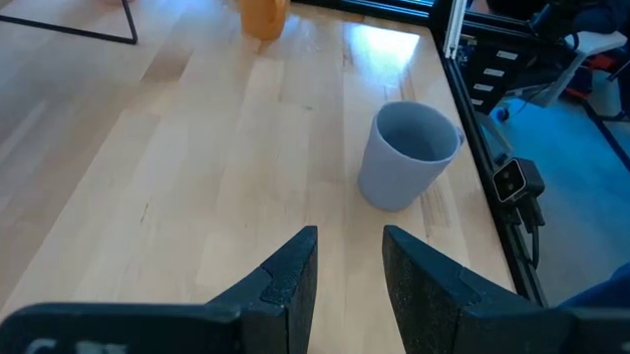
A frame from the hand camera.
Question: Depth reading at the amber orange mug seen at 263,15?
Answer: 522 millimeters

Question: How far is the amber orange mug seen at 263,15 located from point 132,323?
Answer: 562 millimeters

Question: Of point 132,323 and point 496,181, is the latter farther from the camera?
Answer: yes

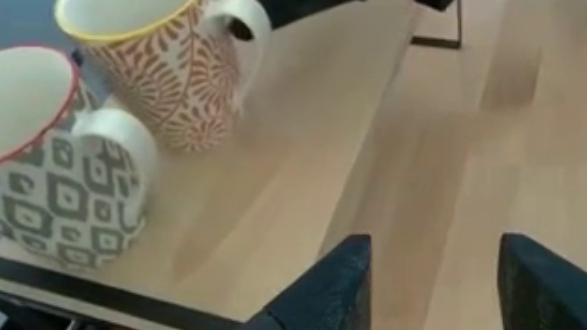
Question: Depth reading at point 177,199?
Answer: 378 millimeters

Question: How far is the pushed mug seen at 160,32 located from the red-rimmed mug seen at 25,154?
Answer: 88 millimeters

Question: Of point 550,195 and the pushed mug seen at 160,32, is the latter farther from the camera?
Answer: no

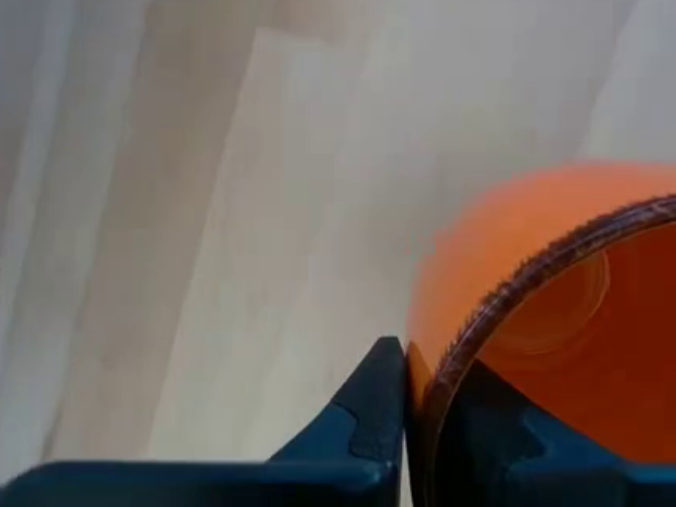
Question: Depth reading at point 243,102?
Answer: 223 millimeters

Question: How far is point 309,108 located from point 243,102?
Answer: 29 millimeters

